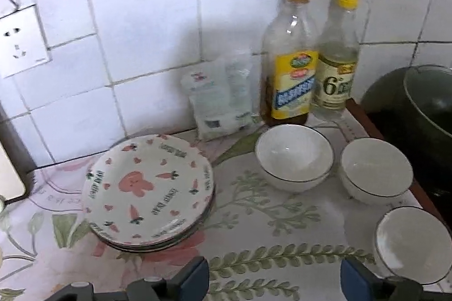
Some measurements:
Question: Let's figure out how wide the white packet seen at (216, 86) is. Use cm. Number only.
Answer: 9.7

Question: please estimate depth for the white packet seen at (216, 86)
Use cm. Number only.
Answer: 50.6

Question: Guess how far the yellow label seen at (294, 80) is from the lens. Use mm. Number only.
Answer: 517

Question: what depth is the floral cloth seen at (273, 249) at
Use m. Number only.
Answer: 0.457

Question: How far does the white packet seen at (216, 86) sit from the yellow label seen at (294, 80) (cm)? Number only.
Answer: 12.2

